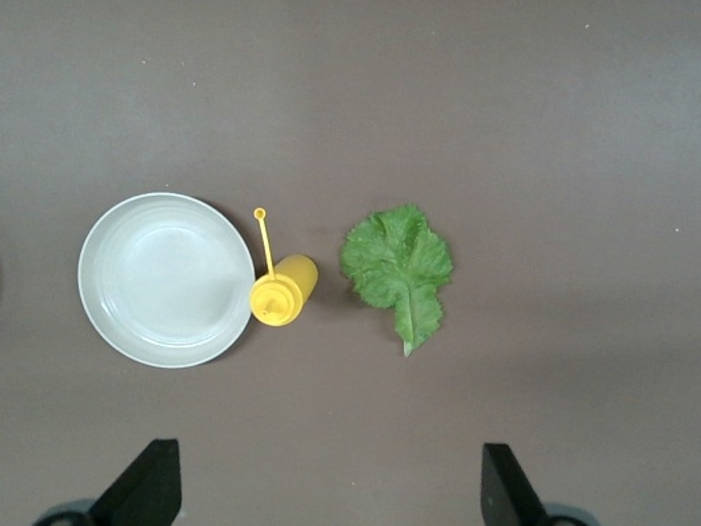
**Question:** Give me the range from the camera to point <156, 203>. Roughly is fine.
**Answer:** 23 in.

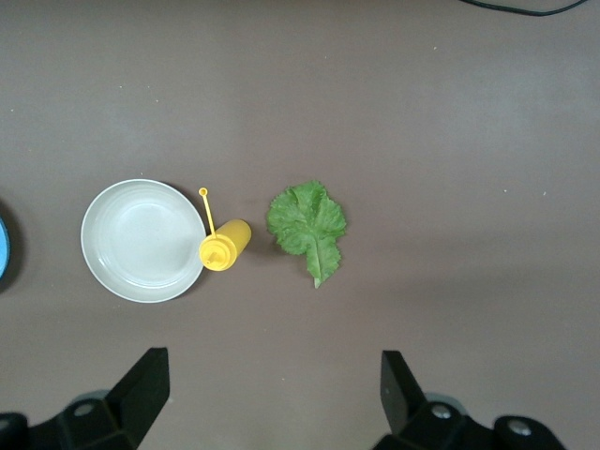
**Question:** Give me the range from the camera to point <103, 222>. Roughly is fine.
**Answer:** 23 in.

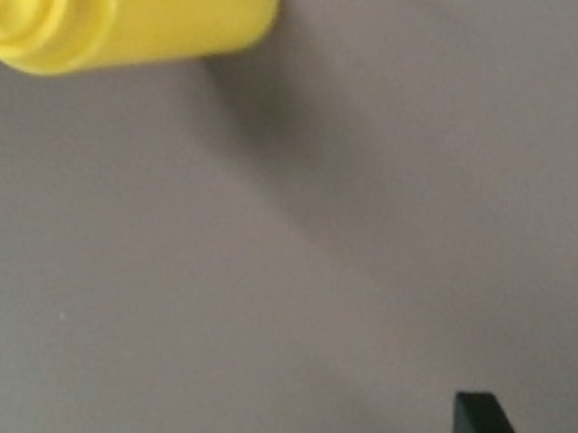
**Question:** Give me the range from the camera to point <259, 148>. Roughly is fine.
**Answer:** 13 in.

